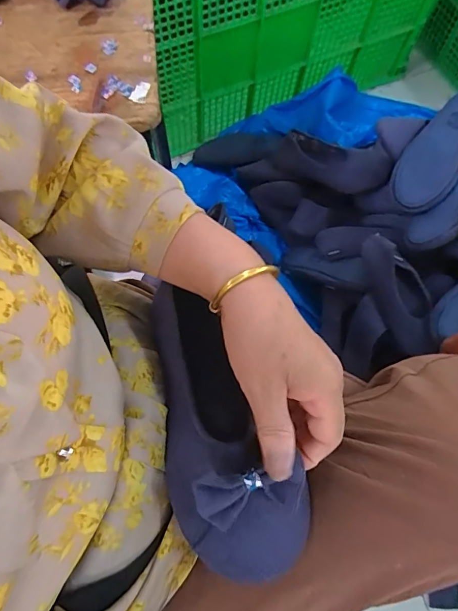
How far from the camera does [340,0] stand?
0.965 metres

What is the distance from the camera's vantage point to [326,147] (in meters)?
0.918

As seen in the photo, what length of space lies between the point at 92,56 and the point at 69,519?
54.2 cm

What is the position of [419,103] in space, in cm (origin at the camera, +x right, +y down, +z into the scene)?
(53.6, -57.0, 121.6)

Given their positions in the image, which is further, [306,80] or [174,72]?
[306,80]

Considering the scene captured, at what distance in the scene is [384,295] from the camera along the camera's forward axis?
769mm

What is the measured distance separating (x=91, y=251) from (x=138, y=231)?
0.047m

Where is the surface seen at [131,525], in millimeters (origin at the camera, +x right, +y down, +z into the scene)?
(-72, 163, 281)

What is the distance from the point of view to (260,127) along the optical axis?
112.3 cm

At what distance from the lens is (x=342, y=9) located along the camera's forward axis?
99.5 cm

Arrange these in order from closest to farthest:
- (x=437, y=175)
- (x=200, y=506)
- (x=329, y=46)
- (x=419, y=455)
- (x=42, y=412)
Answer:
(x=42, y=412), (x=200, y=506), (x=419, y=455), (x=437, y=175), (x=329, y=46)

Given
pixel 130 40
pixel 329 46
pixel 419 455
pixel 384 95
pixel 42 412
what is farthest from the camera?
pixel 384 95

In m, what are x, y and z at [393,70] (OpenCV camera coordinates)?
(0.460, -0.658, 1.213)

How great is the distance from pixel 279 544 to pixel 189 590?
0.103 m

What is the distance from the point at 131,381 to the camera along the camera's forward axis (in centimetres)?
32.4

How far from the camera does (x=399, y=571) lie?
0.879ft

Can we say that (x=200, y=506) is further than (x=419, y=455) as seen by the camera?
No

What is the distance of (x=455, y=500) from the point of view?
0.257 metres

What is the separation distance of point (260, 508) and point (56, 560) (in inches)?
5.17

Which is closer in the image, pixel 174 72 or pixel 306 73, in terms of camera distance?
pixel 174 72

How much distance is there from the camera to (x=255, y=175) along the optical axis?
1.033 metres

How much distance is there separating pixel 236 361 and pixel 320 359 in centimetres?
5.2

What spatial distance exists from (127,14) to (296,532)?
2.104 ft
